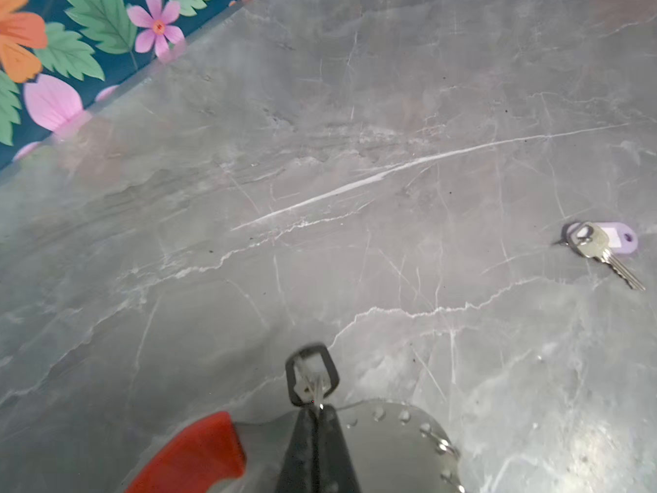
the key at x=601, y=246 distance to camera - 23 cm
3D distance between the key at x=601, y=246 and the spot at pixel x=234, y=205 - 26 cm
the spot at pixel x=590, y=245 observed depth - 23 cm
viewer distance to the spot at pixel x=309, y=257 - 23 cm
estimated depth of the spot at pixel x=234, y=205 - 25 cm
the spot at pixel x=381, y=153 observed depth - 27 cm
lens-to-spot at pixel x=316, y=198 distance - 25 cm
